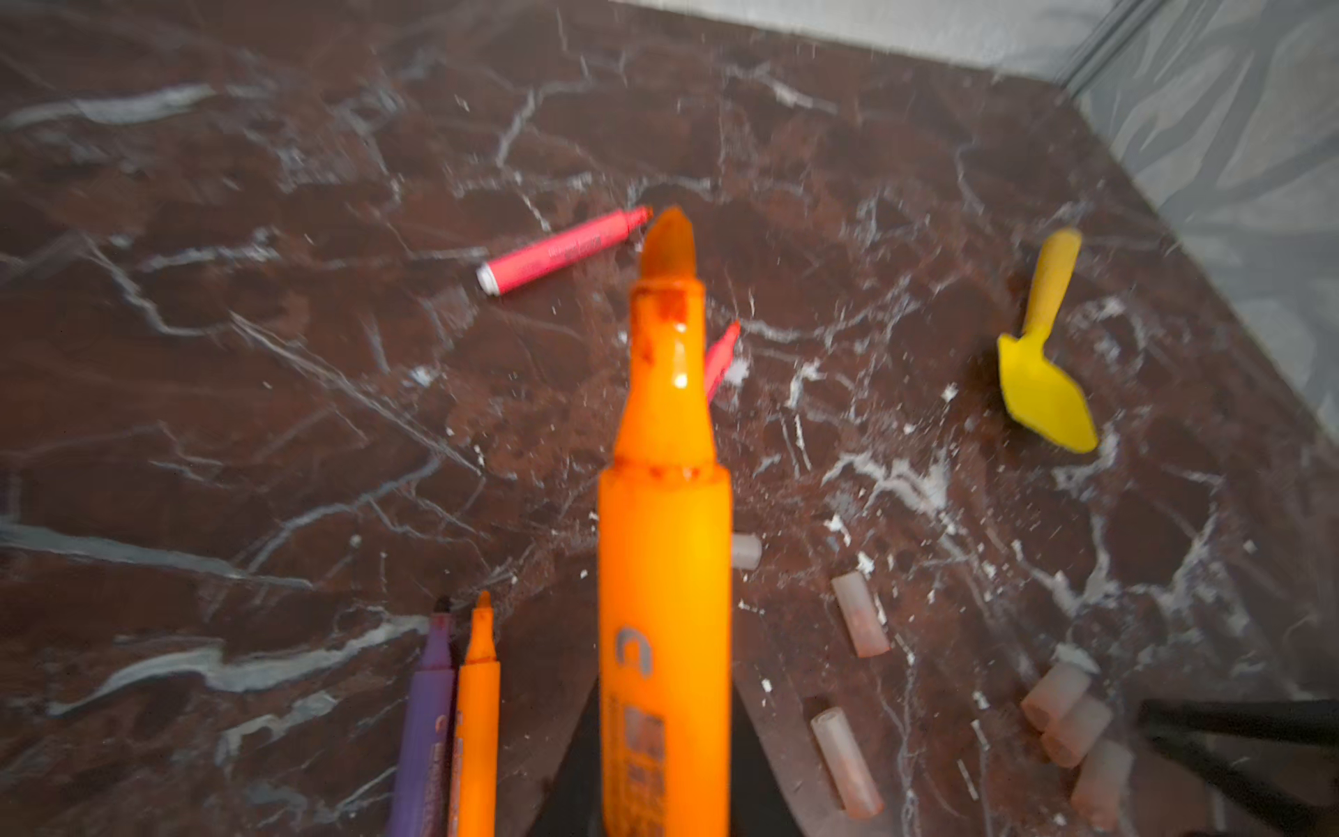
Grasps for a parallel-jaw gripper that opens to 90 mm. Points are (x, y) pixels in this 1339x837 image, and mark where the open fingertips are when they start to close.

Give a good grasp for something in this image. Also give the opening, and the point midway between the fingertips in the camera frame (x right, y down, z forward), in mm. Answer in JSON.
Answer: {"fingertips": [[824, 625], [880, 606]], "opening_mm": 35, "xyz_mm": [94, 94, 238]}

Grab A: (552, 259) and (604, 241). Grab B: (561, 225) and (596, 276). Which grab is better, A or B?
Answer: B

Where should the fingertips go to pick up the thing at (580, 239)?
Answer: [[560, 232], [591, 272]]

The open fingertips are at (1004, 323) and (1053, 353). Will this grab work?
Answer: Yes

